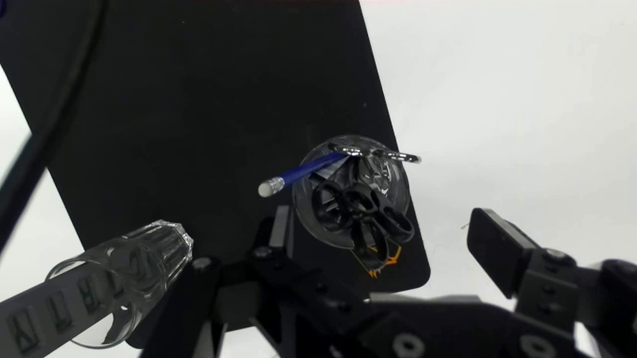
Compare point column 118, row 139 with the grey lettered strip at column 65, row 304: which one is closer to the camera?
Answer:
the grey lettered strip at column 65, row 304
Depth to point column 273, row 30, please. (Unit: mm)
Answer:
329 mm
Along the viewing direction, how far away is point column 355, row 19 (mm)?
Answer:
320 mm
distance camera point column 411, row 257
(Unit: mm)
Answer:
361 mm
